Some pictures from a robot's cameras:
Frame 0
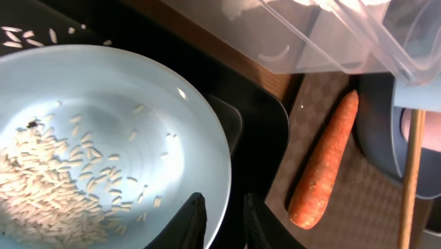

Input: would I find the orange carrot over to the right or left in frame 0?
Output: right
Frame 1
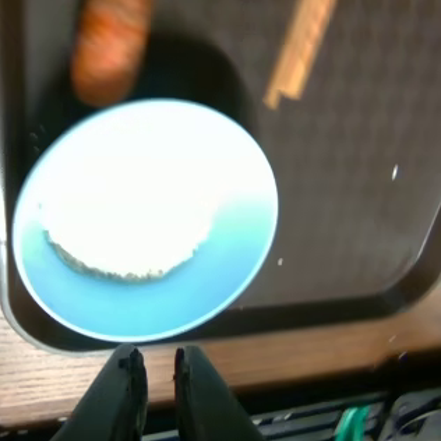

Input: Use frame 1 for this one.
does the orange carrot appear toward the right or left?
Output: left
